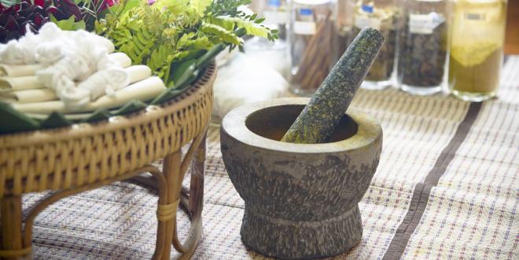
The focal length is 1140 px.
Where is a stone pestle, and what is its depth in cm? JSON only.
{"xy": [336, 91], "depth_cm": 120.3}
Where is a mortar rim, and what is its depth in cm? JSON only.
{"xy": [271, 145], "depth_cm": 115.2}
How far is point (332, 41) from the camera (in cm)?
177.2
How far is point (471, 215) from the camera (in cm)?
134.5
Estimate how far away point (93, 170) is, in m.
1.00
